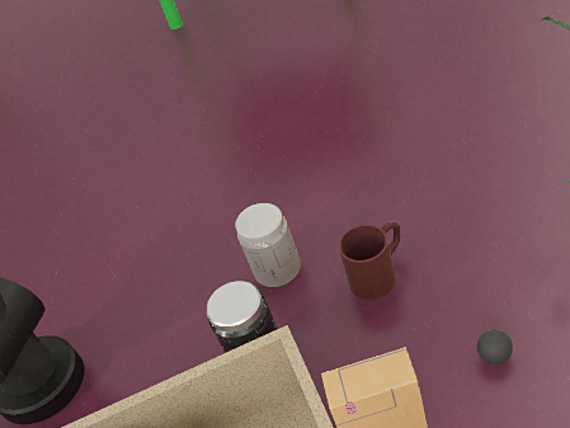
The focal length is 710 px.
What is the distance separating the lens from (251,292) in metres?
0.83

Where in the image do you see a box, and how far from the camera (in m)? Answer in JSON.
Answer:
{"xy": [380, 418], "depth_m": 0.669}

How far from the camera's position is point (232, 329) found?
80.9cm

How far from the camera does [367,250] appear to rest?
970 millimetres

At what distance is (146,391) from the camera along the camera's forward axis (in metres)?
0.79

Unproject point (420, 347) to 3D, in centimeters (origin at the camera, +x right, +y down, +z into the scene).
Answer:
(17.1, 16.8, 87.6)

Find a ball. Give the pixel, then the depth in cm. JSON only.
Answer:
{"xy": [494, 347], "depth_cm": 80.5}

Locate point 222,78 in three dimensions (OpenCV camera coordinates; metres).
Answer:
(-0.118, -0.262, 1.400)

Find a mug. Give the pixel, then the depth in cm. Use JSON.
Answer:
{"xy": [376, 269], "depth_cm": 90.6}

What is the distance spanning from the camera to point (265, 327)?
0.83 metres

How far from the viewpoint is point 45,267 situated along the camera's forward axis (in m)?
1.15

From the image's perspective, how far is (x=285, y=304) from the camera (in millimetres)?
978

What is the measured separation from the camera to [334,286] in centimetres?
97.8
